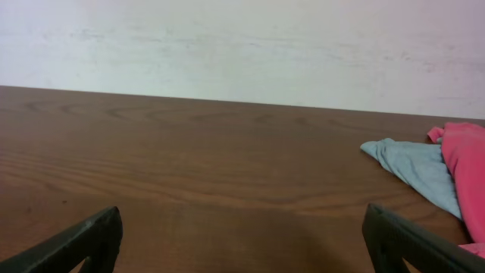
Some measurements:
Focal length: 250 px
- Left or right of the gripper: the fabric at (411,159)?
- Right.
- how far do the fingers have to go forward to get to the fabric at (411,159)
No need to be exact. Don't use digits.
- Twelve inches.
